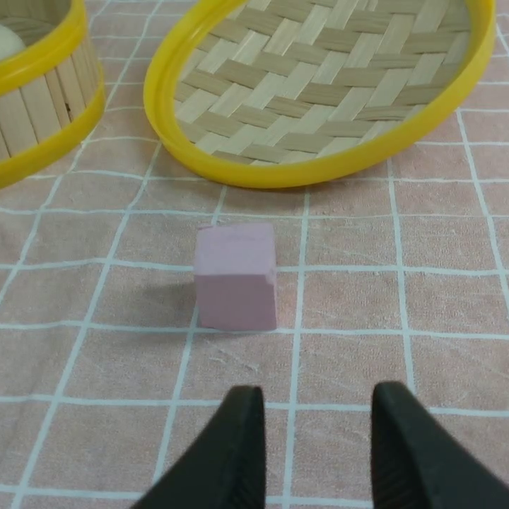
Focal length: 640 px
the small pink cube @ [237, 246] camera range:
0.28 m
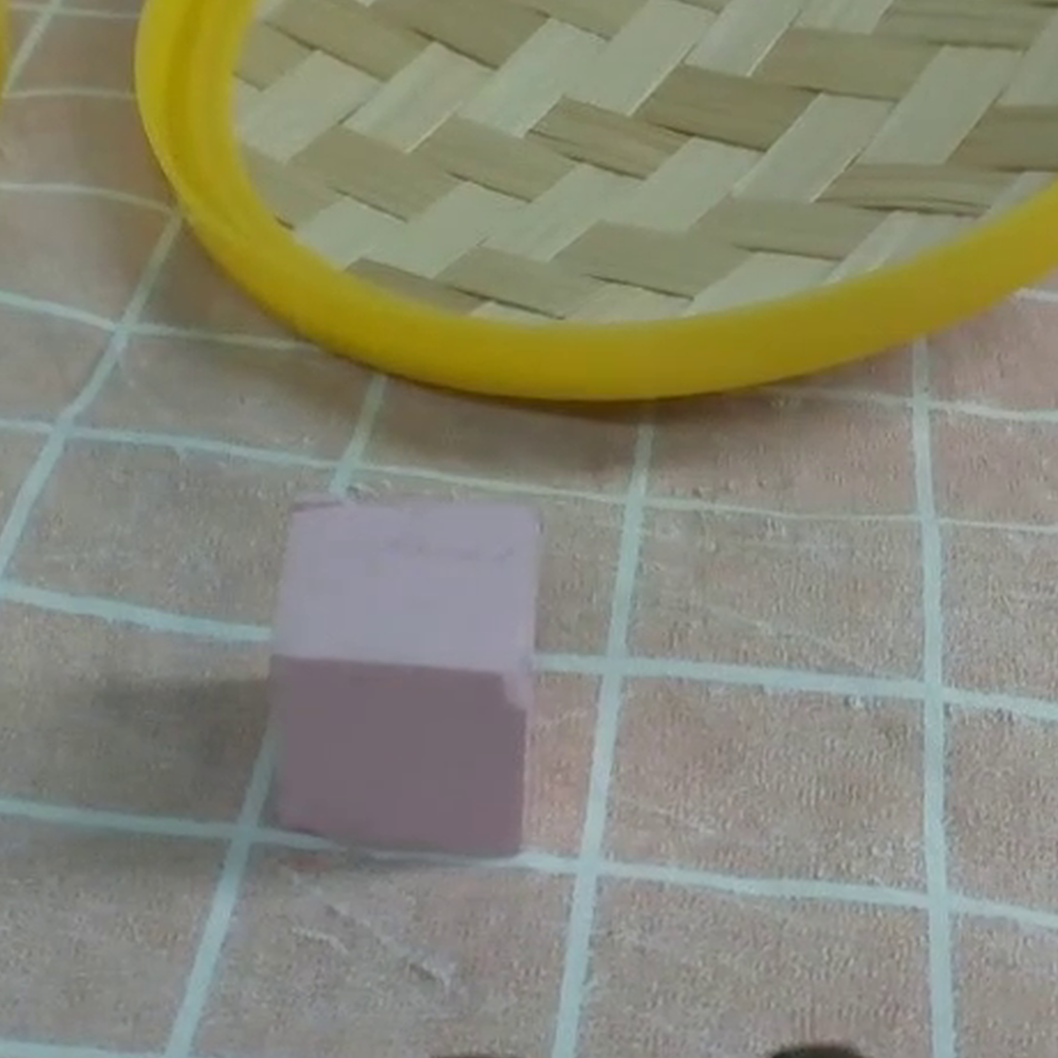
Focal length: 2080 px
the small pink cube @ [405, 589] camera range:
0.28 m
